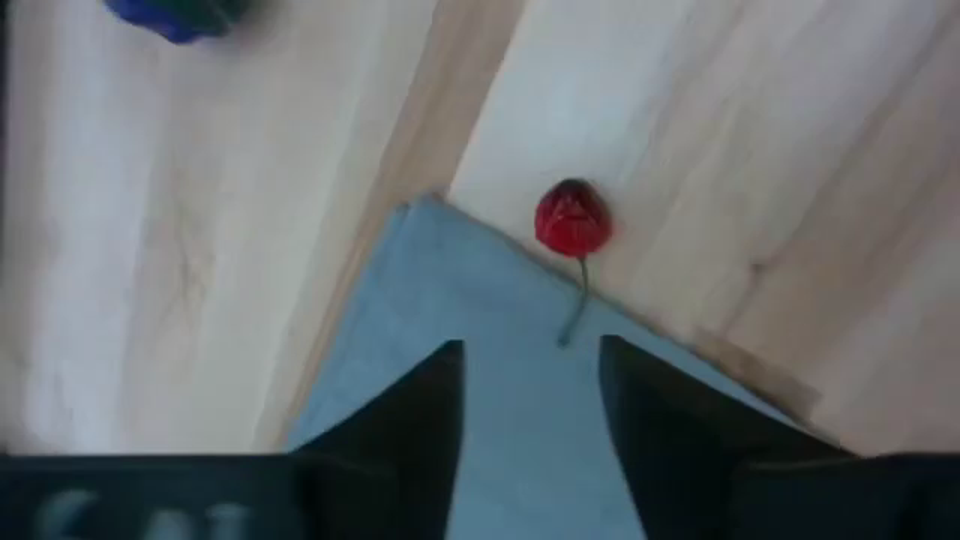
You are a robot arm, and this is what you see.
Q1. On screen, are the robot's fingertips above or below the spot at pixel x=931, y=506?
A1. above

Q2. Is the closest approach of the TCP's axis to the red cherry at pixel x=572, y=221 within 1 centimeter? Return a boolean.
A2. false

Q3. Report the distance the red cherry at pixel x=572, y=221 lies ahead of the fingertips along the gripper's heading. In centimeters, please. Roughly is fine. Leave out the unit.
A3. 5

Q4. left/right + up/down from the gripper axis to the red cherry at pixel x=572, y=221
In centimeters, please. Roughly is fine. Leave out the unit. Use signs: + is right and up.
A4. 2, 2

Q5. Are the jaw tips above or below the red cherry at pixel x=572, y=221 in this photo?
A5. below

